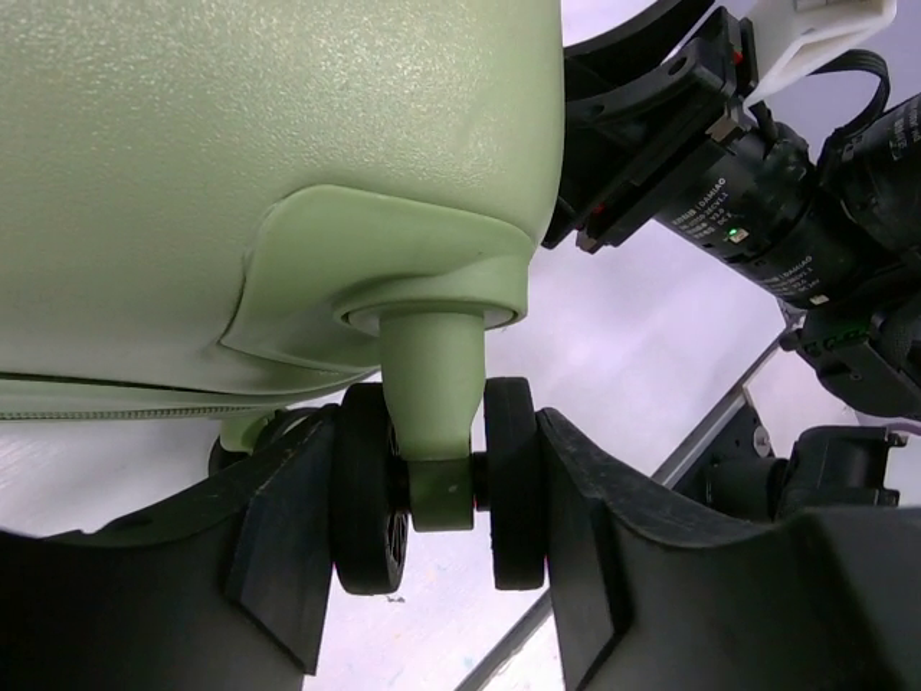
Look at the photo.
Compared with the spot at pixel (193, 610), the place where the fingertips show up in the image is higher.
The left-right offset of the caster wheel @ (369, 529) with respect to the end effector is 1.4 centimetres left.
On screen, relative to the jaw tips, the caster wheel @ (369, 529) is lower.
